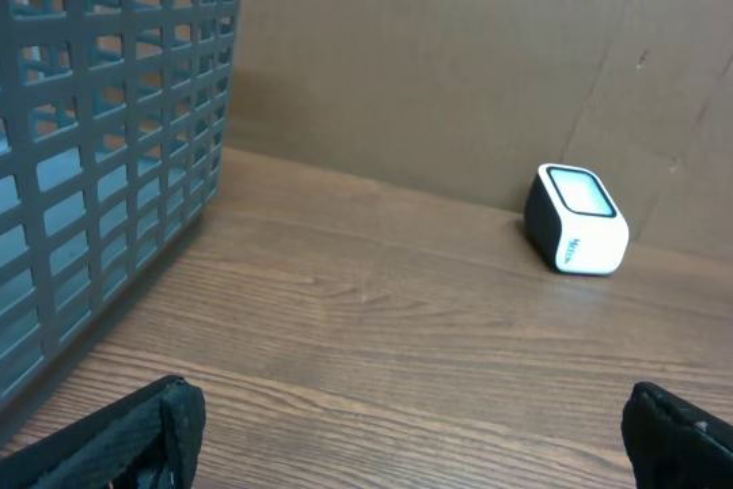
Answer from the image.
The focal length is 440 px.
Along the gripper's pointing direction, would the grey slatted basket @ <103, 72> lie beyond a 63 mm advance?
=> yes
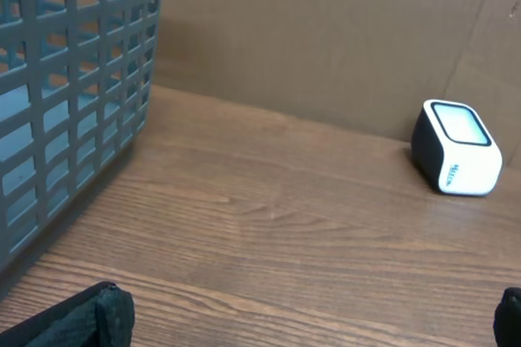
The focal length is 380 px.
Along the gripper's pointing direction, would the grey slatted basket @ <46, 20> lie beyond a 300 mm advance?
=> no
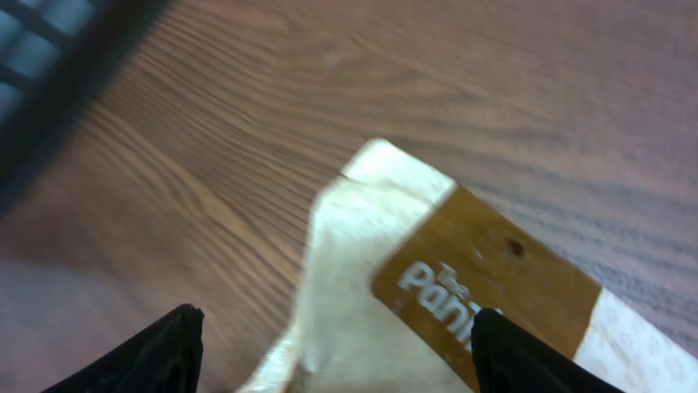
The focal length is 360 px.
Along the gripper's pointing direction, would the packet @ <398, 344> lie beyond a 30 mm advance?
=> yes
